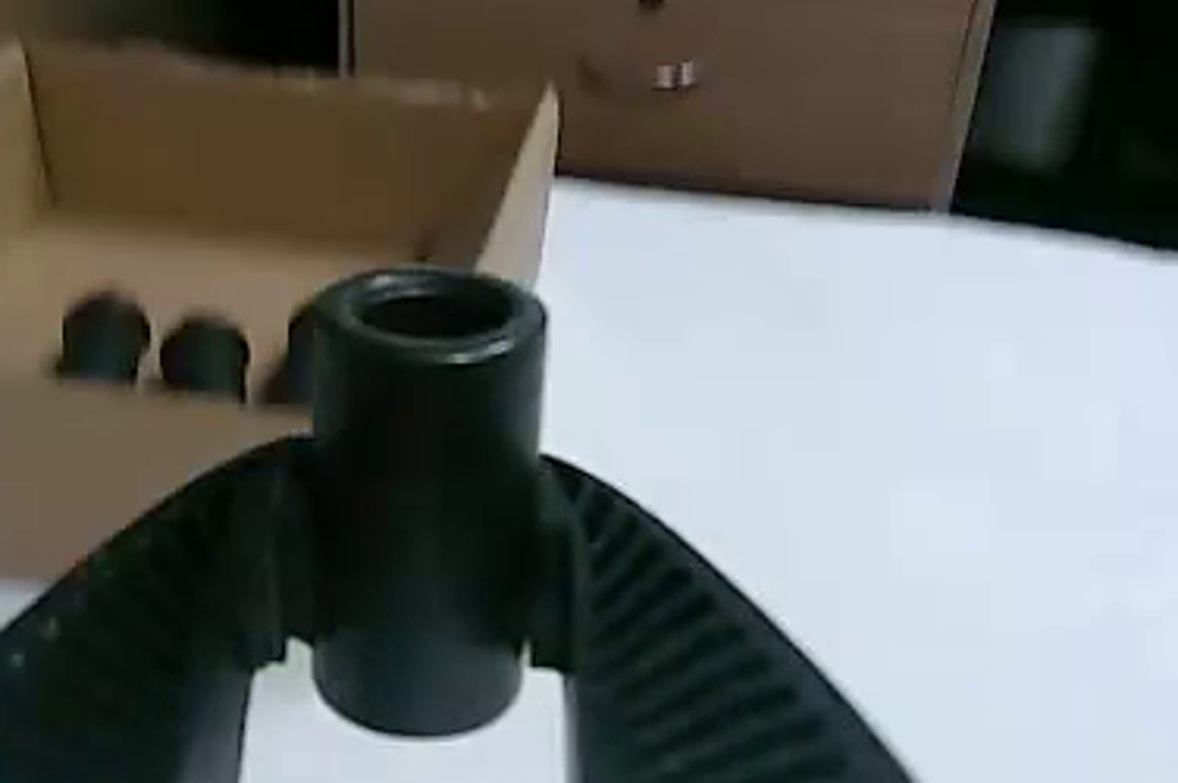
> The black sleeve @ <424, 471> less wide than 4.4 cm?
yes
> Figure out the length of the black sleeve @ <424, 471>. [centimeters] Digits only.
4.3
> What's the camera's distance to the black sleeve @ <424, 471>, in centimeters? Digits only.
11.9
